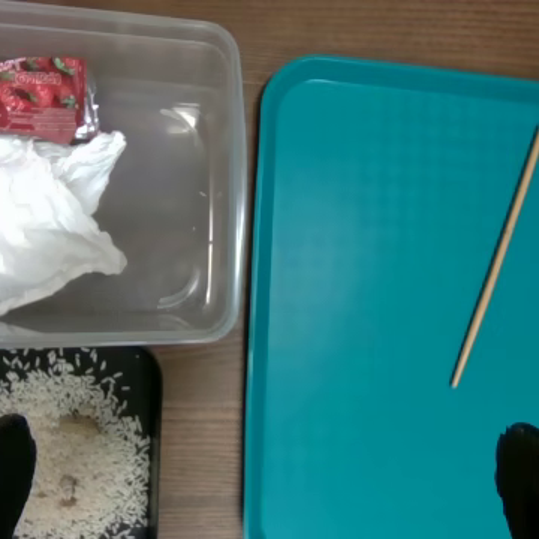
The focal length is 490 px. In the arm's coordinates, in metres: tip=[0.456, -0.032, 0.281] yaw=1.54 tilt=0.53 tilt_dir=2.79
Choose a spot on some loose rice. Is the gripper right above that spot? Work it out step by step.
Loose rice: at (63, 434)
Spot straight below the gripper: (203, 340)
Offset right in the image ≈ -0.096 m
Offset up in the image ≈ -0.075 m
Image right, in the arm's axes = (cos(yaw), sin(yaw)) = (cos(1.54), sin(1.54)) = (0.031, 1.000)
Image up, in the arm's axes = (-sin(yaw), cos(yaw)) = (-1.000, 0.031)
Move = offset right × image right + offset up × image up = -0.096 × (0.031, 1.000) + (-0.075) × (-1.000, 0.031) = (0.072, -0.098) m
New position = tip + move = (0.456, -0.032) + (0.072, -0.098) = (0.528, -0.130) m
Distance to move = √(0.072² + (-0.098)²) = 0.122 m
Lined up (within 0.02 m)? 0.122 ≥ 0.02, so no
